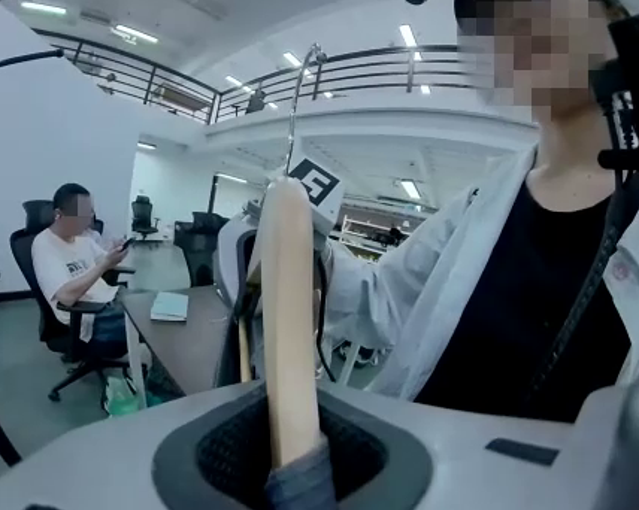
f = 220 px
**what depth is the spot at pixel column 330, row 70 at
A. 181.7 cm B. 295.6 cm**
B. 295.6 cm

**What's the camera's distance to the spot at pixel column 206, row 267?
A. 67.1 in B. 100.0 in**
A. 67.1 in

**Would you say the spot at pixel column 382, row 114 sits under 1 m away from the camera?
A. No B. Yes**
A. No

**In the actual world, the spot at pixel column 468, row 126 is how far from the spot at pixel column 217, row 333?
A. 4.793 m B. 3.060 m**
B. 3.060 m

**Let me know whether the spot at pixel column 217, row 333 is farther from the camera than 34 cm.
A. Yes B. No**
A. Yes

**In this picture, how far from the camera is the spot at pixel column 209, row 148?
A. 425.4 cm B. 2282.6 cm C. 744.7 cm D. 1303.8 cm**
A. 425.4 cm

